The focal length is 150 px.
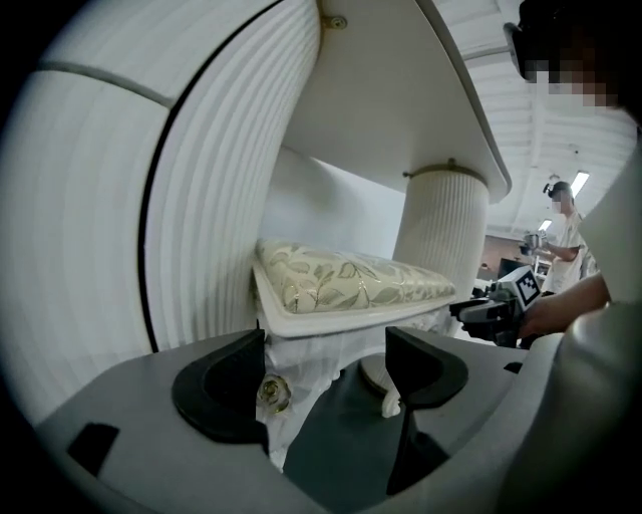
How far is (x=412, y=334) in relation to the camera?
6.3 centimetres

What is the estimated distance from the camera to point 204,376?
0.03m

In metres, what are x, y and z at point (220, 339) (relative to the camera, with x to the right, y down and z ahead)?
(-0.047, 0.038, 0.056)

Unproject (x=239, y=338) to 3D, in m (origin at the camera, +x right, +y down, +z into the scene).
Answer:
(-0.039, 0.038, 0.061)

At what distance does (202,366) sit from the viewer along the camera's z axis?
35 millimetres

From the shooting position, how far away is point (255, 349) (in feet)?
0.21

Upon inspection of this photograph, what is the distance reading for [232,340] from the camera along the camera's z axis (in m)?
0.06

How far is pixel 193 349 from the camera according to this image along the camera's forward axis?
43 mm

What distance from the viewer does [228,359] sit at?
44 millimetres

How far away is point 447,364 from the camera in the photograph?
0.04m
